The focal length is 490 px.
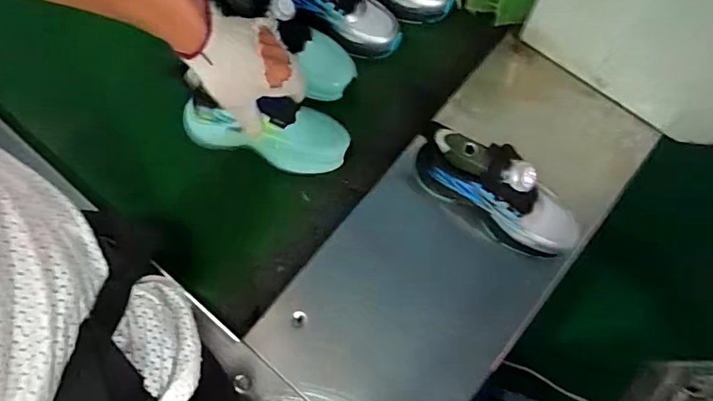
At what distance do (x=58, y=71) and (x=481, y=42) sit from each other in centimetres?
57.2

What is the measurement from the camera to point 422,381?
0.557 metres

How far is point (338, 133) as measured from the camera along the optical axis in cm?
60.1

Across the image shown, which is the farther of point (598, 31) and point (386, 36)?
point (386, 36)

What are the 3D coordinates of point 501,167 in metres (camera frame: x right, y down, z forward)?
(0.149, -0.034, 0.507)

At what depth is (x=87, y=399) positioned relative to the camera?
1.192ft

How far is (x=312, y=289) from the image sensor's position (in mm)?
588

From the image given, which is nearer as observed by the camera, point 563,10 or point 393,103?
point 563,10

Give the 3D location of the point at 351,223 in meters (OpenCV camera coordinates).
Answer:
(-0.006, 0.029, 0.615)

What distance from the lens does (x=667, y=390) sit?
1.106 ft

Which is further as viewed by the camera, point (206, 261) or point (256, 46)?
point (206, 261)

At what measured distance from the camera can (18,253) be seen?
1.059 feet

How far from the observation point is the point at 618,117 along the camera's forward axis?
0.629m

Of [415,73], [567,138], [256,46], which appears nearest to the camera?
[256,46]

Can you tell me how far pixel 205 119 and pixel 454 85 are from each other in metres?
0.327

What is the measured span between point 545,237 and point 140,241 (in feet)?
1.507

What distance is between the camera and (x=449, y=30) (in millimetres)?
700

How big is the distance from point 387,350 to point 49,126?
524mm

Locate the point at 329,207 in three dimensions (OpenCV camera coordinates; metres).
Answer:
(-0.035, 0.009, 0.633)

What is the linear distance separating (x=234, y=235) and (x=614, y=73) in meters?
0.513

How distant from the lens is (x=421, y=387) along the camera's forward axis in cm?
55.4

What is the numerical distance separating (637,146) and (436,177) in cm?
27.3

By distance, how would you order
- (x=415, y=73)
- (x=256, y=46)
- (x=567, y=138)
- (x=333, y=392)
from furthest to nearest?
1. (x=415, y=73)
2. (x=567, y=138)
3. (x=333, y=392)
4. (x=256, y=46)
